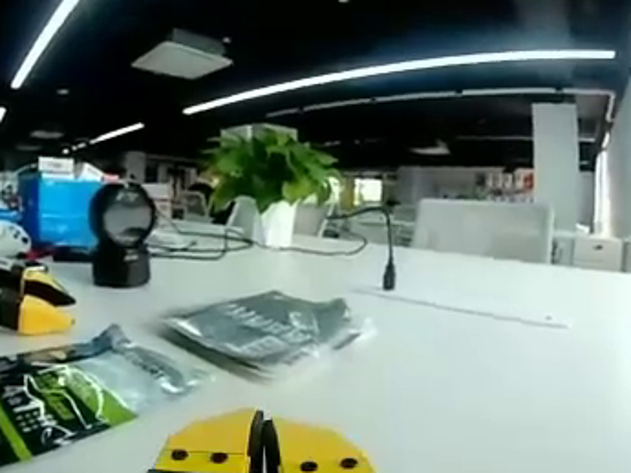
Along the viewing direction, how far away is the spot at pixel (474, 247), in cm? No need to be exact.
106 centimetres from the camera.

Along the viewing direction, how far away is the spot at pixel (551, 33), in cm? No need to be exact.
283 centimetres from the camera.

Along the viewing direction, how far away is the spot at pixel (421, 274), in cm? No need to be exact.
68 centimetres from the camera.

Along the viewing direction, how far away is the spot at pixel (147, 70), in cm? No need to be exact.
412 centimetres from the camera.

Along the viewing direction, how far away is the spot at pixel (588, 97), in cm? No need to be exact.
385 centimetres from the camera.

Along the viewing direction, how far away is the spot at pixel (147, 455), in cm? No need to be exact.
14 centimetres from the camera.

